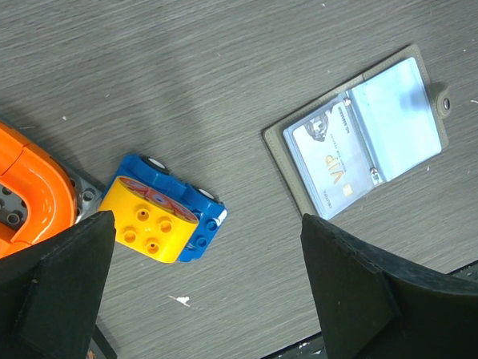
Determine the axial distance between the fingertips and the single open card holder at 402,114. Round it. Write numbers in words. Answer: sixteen centimetres
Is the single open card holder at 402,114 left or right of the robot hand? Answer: right
